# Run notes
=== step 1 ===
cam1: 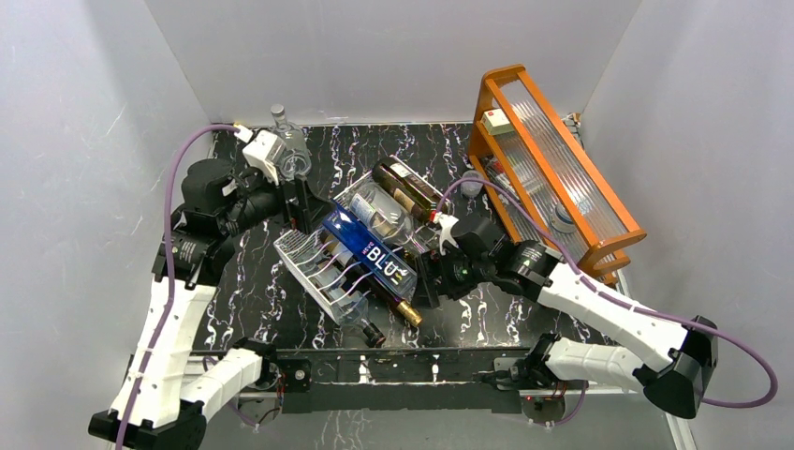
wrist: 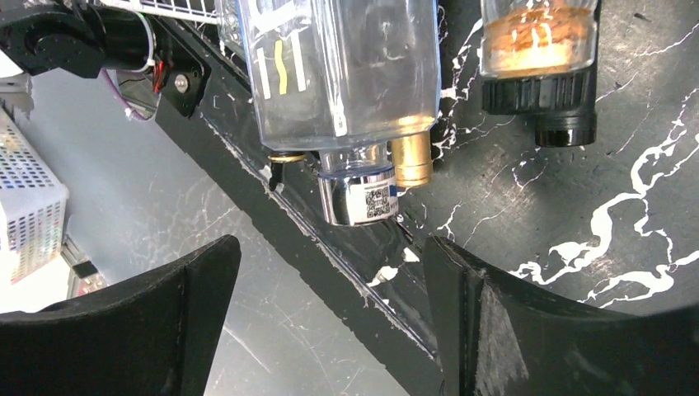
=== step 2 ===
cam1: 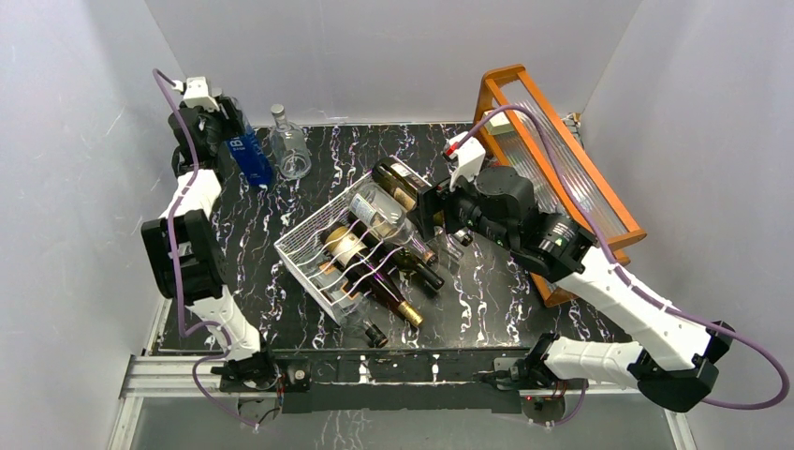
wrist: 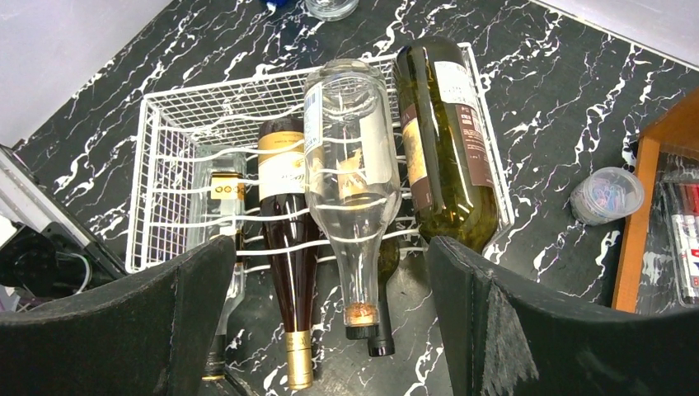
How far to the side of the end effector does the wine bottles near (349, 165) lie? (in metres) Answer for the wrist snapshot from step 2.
Right: 0.010 m
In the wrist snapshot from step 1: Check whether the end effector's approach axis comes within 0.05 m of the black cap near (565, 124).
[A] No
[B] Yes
A
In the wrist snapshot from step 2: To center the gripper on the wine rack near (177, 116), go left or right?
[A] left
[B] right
A
